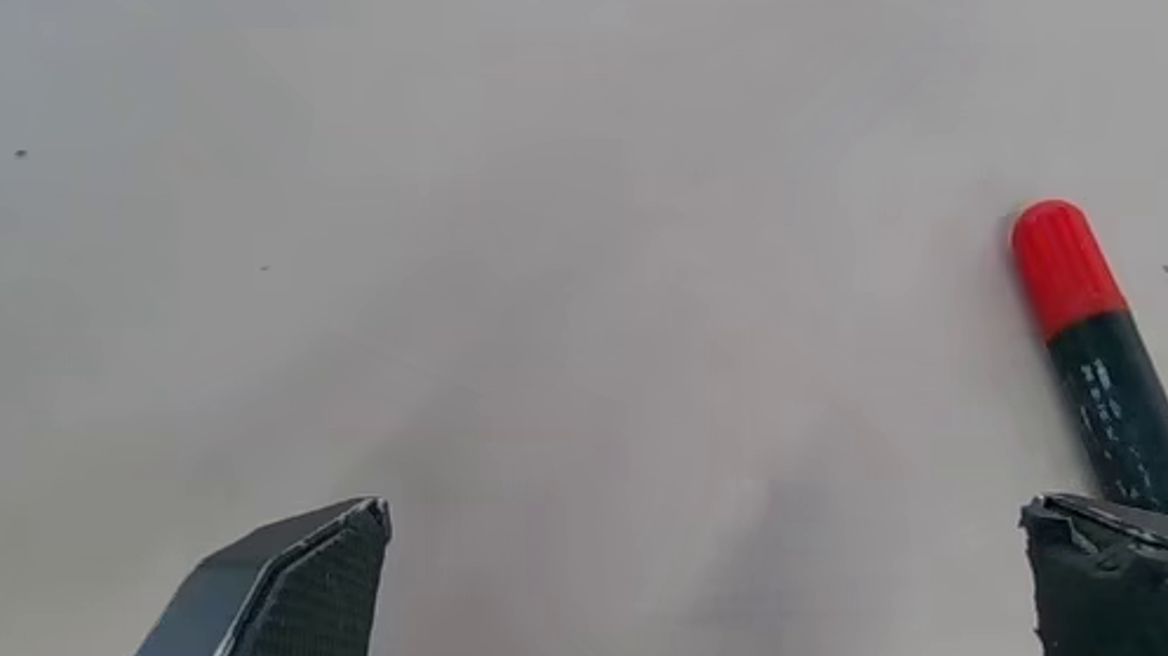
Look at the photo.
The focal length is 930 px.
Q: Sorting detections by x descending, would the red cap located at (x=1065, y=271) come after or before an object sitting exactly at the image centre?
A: before
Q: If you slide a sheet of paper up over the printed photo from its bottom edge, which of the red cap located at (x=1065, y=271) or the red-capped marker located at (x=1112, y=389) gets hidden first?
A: the red-capped marker
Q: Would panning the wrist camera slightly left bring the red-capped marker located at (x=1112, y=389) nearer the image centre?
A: no
